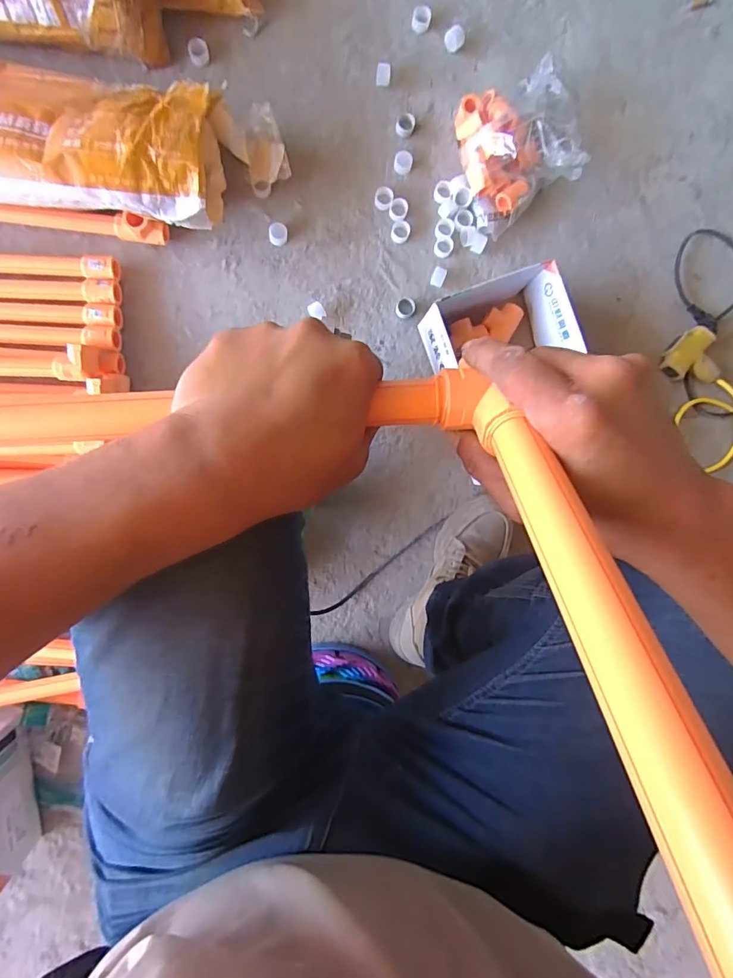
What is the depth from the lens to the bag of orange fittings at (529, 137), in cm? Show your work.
Opposite edges: (464, 177), (576, 121)
Actual size parallel to the image plane ~ 19.0 cm
Size in the image = sqrt((576 - 464)**2 + (177 - 121)**2) = 125 px
Focal length ~ 480 px
Distance = focal length * actual size / size in the image = 480 * 19.0 / 125 = 73.0 cm
